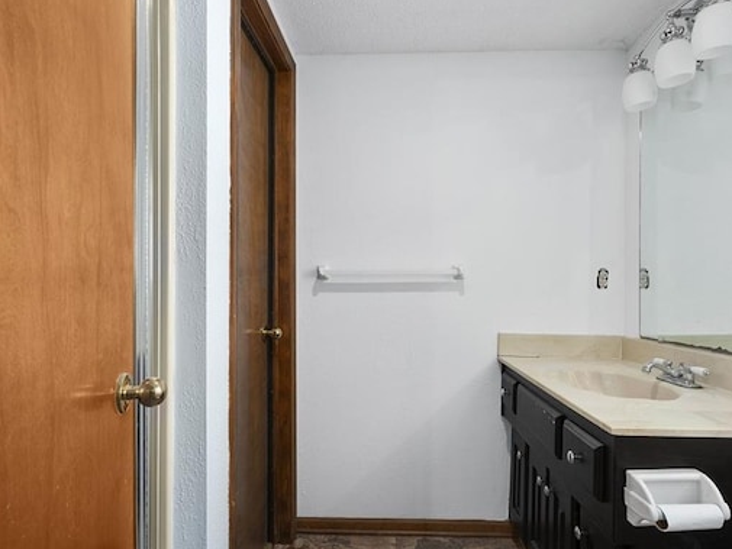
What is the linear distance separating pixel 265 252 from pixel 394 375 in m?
0.81

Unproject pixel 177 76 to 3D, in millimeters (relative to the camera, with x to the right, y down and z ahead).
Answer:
(-415, -439, 1092)

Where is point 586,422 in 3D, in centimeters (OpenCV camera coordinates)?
(57, 38, 122)

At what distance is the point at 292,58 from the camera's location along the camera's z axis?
2.20 meters

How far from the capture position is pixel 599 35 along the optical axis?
2.03 m

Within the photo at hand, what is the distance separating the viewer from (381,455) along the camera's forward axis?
2233mm

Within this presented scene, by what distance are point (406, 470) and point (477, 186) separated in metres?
1.36

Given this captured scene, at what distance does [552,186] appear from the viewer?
218cm

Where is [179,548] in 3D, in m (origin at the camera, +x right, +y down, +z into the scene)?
(-0.42, 0.61, 1.10)

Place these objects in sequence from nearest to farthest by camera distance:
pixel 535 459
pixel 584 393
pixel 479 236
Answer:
pixel 584 393, pixel 535 459, pixel 479 236

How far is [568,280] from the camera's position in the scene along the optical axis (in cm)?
217

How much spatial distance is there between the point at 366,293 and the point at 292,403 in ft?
1.97

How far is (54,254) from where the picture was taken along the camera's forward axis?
2.28 feet

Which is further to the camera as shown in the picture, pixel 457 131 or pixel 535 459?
pixel 457 131

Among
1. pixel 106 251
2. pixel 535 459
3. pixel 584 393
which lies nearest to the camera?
pixel 106 251

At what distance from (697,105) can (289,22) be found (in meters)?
1.60

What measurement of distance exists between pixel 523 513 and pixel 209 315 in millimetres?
1563

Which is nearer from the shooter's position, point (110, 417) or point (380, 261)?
point (110, 417)

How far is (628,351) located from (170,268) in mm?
1906

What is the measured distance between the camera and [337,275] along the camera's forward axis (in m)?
2.25

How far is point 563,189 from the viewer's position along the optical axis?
85.6 inches

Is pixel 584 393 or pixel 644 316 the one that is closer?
pixel 584 393

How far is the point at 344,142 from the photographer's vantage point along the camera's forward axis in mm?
2267
